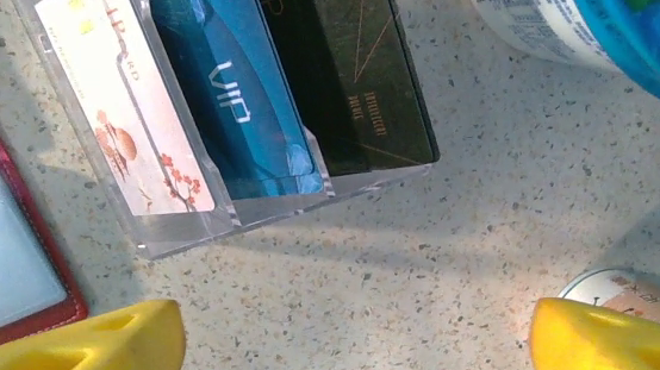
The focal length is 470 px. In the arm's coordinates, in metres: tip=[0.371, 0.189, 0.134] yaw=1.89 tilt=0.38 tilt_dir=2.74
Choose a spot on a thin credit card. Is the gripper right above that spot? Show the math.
Thin credit card: at (206, 8)
Where the gripper would land: (299, 208)
Gap right in the image ~ -0.028 m
Gap up in the image ~ 0.069 m
Image right, in the arm's axes = (cos(yaw), sin(yaw)) = (cos(1.89), sin(1.89)) = (-0.314, 0.949)
Image up, in the arm's axes = (-sin(yaw), cos(yaw)) = (-0.949, -0.314)
Move = gap right * image right + gap up * image up = -0.028 * (-0.314, 0.949) + 0.069 * (-0.949, -0.314) = (-0.057, -0.048) m
New position = tip + move = (0.371, 0.189) + (-0.057, -0.048) = (0.314, 0.141) m
Distance to move = sqrt((-0.057)**2 + (-0.048)**2) = 0.075 m
Lined up (within 0.02 m)? 0.075 >= 0.02, so no
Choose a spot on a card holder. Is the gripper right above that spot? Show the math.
Card holder: at (23, 293)
Where the gripper would land: (299, 208)
Gap right in the image ~ -0.107 m
Gap up in the image ~ -0.036 m
Image right, in the arm's axes = (cos(yaw), sin(yaw)) = (cos(1.89), sin(1.89)) = (-0.314, 0.949)
Image up, in the arm's axes = (-sin(yaw), cos(yaw)) = (-0.949, -0.314)
Move = gap right * image right + gap up * image up = -0.107 * (-0.314, 0.949) + (-0.036) * (-0.949, -0.314) = (0.068, -0.090) m
New position = tip + move = (0.371, 0.189) + (0.068, -0.090) = (0.439, 0.099) m
Distance to move = sqrt(0.068**2 + (-0.090)**2) = 0.113 m
Lined up (within 0.02 m)? 0.113 >= 0.02, so no
